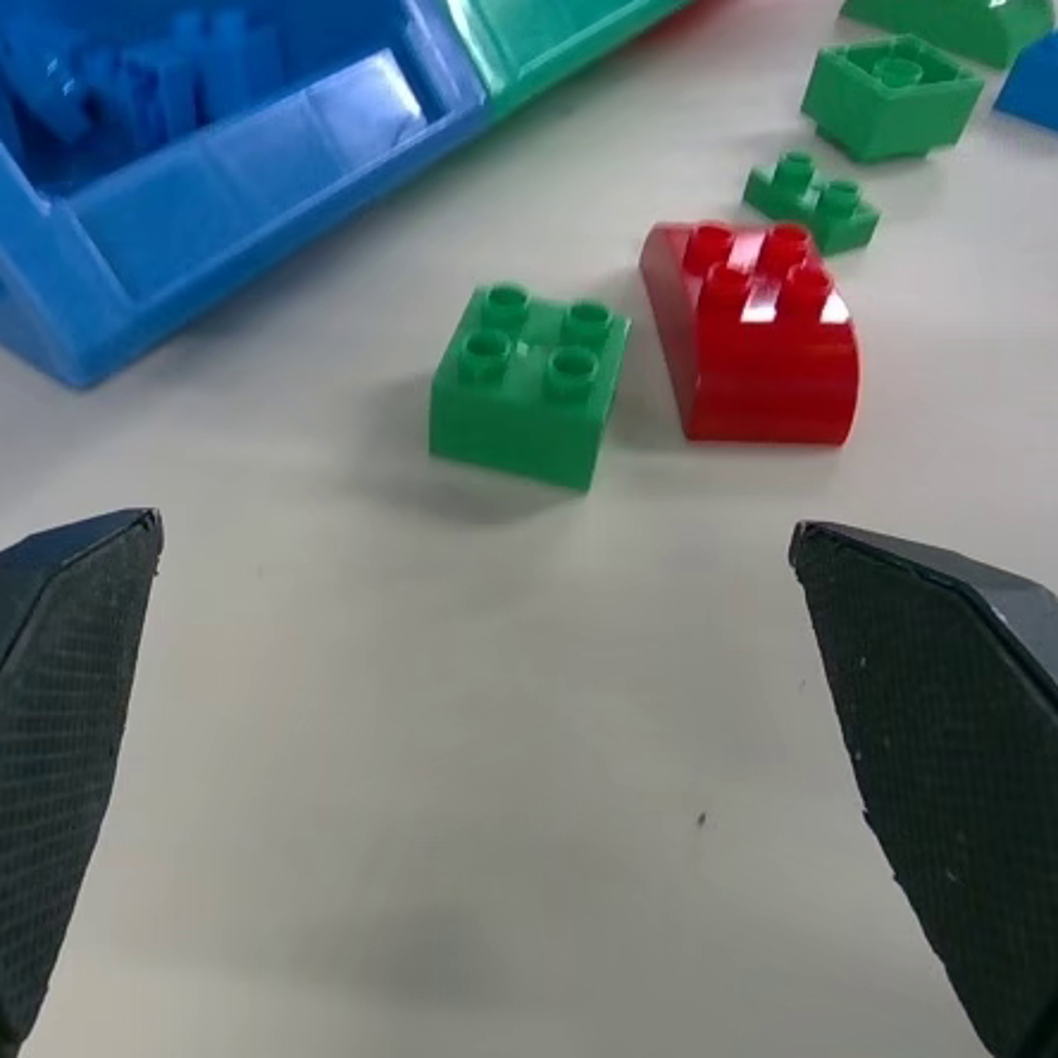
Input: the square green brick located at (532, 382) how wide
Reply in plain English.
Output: The true width of the square green brick located at (532, 382) is 1.2 in.
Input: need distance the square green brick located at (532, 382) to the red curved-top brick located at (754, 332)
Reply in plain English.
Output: As the crow flies, the square green brick located at (532, 382) to the red curved-top brick located at (754, 332) is 1.8 in.
